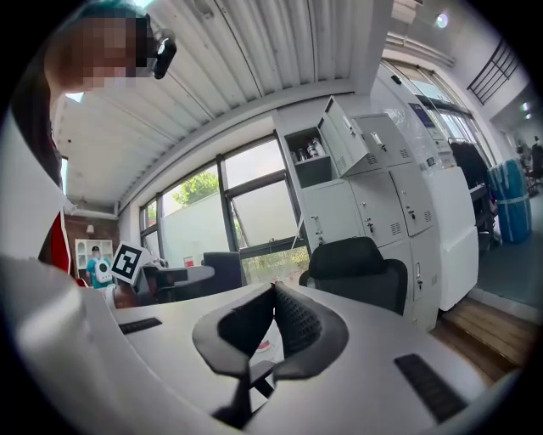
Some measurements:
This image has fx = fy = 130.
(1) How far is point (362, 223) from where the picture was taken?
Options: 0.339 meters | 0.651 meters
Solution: 0.651 meters
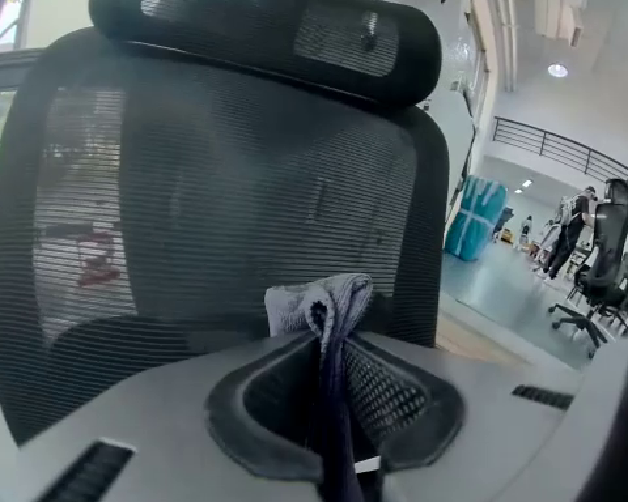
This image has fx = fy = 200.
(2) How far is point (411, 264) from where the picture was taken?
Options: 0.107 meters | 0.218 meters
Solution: 0.218 meters
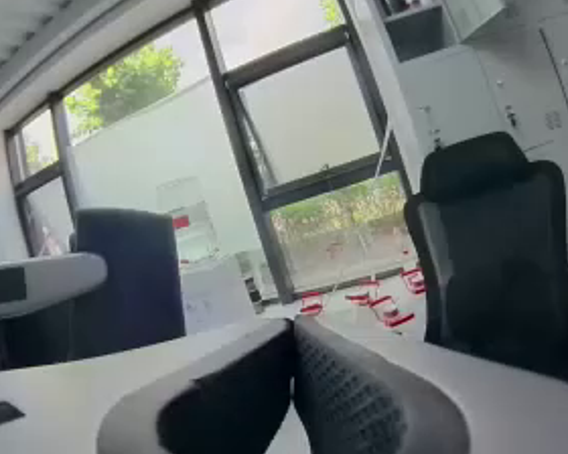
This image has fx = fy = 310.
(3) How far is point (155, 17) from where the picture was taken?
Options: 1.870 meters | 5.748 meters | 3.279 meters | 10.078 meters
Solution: 1.870 meters
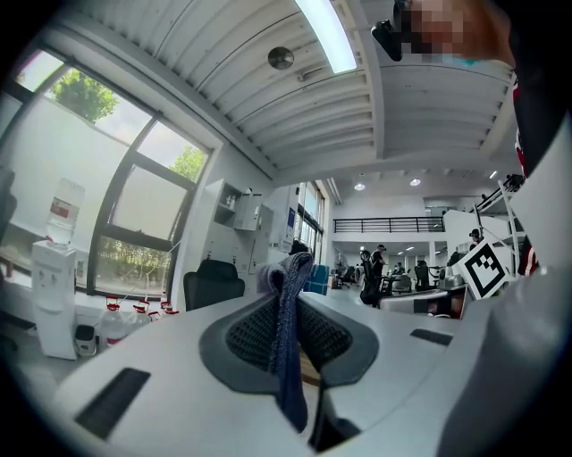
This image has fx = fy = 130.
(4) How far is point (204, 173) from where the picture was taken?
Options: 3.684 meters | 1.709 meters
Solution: 1.709 meters
